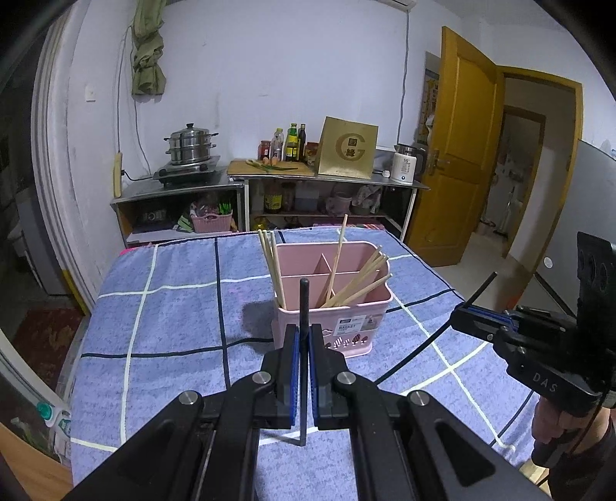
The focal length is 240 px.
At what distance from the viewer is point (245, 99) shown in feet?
3.89

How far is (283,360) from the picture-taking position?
9.0cm

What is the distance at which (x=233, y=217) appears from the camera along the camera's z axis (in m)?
1.23

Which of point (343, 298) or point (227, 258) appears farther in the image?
point (227, 258)

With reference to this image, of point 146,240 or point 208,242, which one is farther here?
point 146,240

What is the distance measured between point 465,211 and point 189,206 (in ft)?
6.73

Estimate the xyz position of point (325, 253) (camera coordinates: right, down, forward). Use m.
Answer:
(0.028, -0.023, 0.333)

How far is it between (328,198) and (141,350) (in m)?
1.51

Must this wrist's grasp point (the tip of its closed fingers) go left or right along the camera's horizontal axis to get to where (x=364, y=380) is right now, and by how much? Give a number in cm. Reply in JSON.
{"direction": "right", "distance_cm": 2.2}

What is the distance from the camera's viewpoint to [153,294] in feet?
1.29

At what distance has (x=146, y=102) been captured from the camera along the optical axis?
3.226 ft

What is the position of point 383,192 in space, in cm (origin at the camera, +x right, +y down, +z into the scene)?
(59.1, -58.8, 166.3)

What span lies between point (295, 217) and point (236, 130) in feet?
2.42

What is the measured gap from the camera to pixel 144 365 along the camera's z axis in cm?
27.2

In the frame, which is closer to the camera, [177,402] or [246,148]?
[177,402]

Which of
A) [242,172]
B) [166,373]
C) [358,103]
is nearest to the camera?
[166,373]

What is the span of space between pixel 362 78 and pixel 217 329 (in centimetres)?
174.5

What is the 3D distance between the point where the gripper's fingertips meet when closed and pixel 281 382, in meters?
0.05

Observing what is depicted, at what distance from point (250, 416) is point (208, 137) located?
1379mm

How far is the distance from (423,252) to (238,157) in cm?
153.8

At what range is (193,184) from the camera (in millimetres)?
1024

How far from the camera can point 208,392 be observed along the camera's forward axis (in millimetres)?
262

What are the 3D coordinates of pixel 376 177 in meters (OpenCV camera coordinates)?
(0.431, -0.556, 1.310)

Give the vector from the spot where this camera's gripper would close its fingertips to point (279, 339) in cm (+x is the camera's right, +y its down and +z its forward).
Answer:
(-3.5, 6.1, 18.4)

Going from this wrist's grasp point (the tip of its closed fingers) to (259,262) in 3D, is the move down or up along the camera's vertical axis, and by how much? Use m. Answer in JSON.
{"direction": "up", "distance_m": 0.051}

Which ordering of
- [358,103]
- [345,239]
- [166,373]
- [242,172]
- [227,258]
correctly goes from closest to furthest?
[166,373] < [227,258] < [345,239] < [242,172] < [358,103]

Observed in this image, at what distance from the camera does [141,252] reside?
48.5 cm
